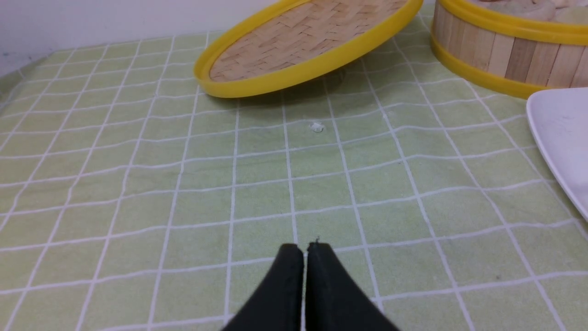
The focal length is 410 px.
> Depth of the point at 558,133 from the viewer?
~34.1 centimetres
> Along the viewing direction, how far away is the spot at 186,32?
~59.3 centimetres
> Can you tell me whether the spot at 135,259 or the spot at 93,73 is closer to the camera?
the spot at 135,259
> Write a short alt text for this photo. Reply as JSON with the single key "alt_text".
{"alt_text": "A pale green tiled surface with a yellow-rimmed woven tray, part of a similar round container, and a white object at the right edge, with dark gripper fingers at the bottom."}
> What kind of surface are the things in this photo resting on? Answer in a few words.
A pale green tiled surface
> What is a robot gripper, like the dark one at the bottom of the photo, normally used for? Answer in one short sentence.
It is used to grasp and move objects.
